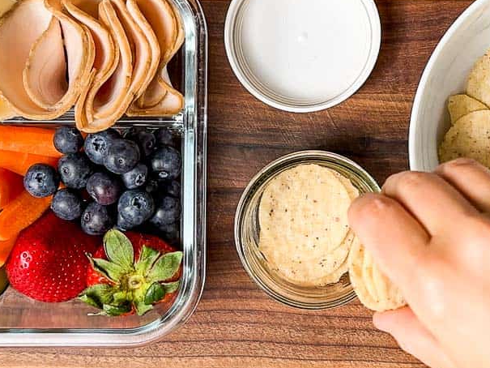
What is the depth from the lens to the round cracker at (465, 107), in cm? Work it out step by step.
Edges: (447, 119), (485, 105)
True span across the line of sight ≈ 2.1 cm
Span in pixels = √((485 - 447)² + (119 - 105)²) = 40 px
Focal length ≈ 1330 px
Distance from the camera = focal length · true span / span in pixels = 1330 · 2.1 / 40 = 69.8 cm
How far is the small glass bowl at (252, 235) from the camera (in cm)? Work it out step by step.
Edges: (306, 150), (306, 309)
True span across the line of sight ≈ 8.4 cm
Span in pixels = 309 - 150 = 159 px
Distance from the camera = focal length · true span / span in pixels = 1330 · 8.4 / 159 = 70.3 cm
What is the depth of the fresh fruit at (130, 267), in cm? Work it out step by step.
Edges: (87, 272), (181, 272)
True span across the line of sight ≈ 4.8 cm
Span in pixels = 181 - 87 = 94 px
Distance from the camera = focal length · true span / span in pixels = 1330 · 4.8 / 94 = 67.9 cm
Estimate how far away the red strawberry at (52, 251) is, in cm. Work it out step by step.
Edges: (71, 221), (33, 300)
True span across the line of sight ≈ 4.4 cm
Span in pixels = √((71 - 33)² + (300 - 221)²) = 88 px
Distance from the camera = focal length · true span / span in pixels = 1330 · 4.4 / 88 = 66.5 cm
